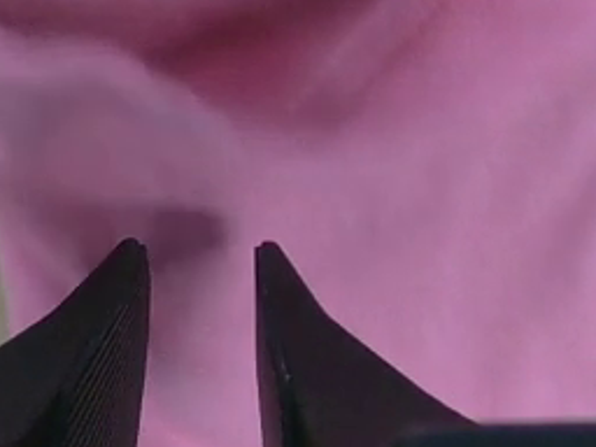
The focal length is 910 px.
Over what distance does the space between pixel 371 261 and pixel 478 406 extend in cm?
4.3

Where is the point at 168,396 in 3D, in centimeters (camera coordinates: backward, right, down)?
(-17.7, -2.5, 3.3)

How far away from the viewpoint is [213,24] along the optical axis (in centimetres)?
15.0

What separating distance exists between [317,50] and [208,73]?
19 millimetres

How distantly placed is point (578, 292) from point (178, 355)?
8.3cm

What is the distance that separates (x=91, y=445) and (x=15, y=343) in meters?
0.019

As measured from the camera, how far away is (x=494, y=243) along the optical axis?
0.183m

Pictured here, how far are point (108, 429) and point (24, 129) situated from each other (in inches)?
2.84

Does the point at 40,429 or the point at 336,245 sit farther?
the point at 336,245

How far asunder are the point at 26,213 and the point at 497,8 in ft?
0.288

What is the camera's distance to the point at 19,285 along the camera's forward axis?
0.525 feet

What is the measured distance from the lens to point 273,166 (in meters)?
0.162

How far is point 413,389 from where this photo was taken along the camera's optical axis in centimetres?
8.9

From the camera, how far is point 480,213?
18.0 cm

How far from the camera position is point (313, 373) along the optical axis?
9.2 cm

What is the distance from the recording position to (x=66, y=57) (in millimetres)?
141

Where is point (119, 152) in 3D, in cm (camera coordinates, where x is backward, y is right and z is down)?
(-15.3, -3.0, -1.2)

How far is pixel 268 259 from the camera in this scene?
134 mm

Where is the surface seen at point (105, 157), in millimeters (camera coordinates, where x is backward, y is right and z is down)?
(-153, -33, -11)
